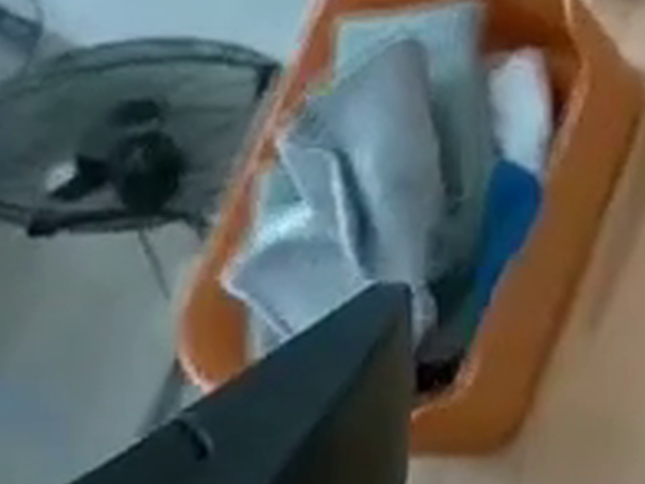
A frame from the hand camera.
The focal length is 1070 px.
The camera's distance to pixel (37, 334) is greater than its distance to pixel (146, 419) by 0.40 metres.
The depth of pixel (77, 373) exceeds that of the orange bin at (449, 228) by 1.93 metres.
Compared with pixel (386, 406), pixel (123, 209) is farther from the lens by 1.69 metres.
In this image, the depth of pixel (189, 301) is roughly 0.47 metres.
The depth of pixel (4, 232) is 2.79 metres.
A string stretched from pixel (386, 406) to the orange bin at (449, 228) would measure 0.31 metres.
